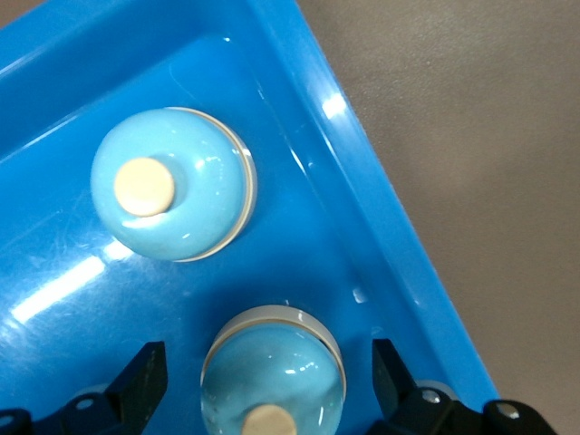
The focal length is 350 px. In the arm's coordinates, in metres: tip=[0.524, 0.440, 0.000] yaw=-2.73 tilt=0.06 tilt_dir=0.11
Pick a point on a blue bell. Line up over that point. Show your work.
Blue bell: pixel (272, 381)
Spot straight below the gripper: (269, 346)
Error right in the picture ≈ 0.006 m
Error up in the picture ≈ 0.006 m (measured parallel to the ground, though from here the point appears below the landing spot)
Picture right, in the arm's axes = (cos(yaw), sin(yaw)) = (cos(-2.73), sin(-2.73)) = (-0.916, -0.400)
Picture up, in the arm's axes = (-sin(yaw), cos(yaw)) = (0.400, -0.916)
Move = error right × picture right + error up × picture up = 0.006 × (-0.916, -0.400) + 0.006 × (0.400, -0.916) = (-0.003, -0.008) m
Goal = tip + move = (0.524, 0.440) + (-0.003, -0.008) = (0.521, 0.432) m
Length of the move = √((-0.003)² + (-0.008)²) = 0.009 m
Already lined up (within 0.02 m)? 0.009 < 0.02, so yes
